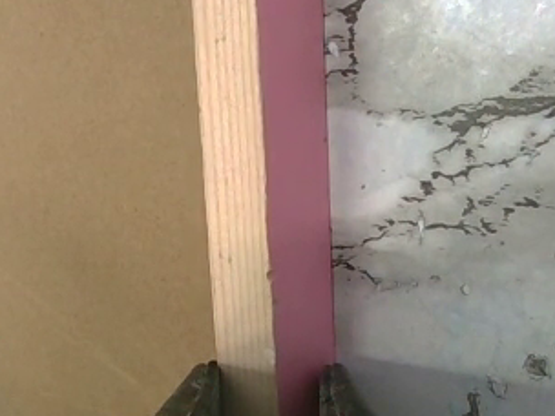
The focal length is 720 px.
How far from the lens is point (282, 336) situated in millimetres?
134

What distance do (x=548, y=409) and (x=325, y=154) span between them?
6.3 cm

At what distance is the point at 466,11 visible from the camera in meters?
0.12

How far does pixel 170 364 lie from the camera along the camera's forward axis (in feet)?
0.55

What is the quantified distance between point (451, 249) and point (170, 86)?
6.9 centimetres

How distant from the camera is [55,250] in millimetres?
191

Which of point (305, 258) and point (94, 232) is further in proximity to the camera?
point (94, 232)

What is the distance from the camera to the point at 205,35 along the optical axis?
134 millimetres

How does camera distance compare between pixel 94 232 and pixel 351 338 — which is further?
pixel 94 232

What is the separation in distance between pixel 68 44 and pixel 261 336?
0.09 m

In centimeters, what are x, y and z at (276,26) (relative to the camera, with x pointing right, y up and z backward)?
(0.0, 3.2, -13.0)

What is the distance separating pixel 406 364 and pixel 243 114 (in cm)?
5.7

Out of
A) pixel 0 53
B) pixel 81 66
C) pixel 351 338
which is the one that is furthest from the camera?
pixel 0 53

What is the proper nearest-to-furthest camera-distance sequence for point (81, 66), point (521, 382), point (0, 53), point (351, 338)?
point (521, 382), point (351, 338), point (81, 66), point (0, 53)

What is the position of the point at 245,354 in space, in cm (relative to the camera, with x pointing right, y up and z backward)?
(-0.6, -2.9, -13.7)

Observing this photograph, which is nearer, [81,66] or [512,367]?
[512,367]

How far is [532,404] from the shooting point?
0.405 ft

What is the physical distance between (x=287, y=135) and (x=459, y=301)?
4.4 cm

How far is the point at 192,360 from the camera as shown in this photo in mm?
164

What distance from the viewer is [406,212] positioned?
0.440 feet

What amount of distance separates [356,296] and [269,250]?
24 mm

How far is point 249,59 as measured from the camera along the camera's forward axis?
5.06 inches

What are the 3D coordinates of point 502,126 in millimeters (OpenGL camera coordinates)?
(38, 13, -121)
